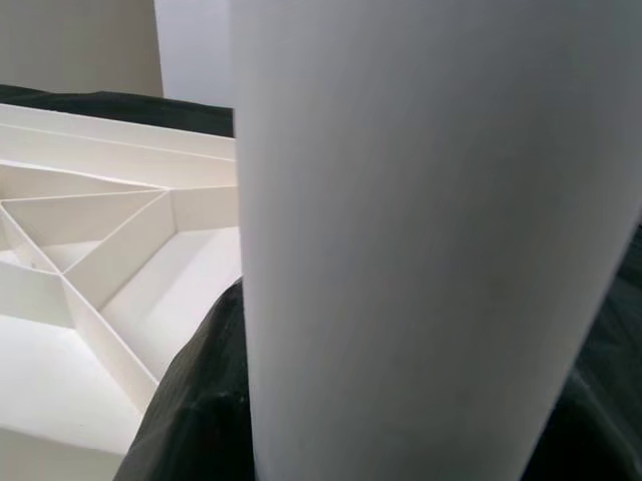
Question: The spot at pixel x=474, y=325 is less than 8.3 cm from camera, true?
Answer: Yes.

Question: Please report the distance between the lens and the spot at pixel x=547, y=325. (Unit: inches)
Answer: ~2.1 in.

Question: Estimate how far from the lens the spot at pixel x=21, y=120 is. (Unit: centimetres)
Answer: ~37.0 cm.

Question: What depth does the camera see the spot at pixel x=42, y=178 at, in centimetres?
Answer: ~27.8 cm.

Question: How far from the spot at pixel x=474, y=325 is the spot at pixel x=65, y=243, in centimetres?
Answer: ~25.2 cm.

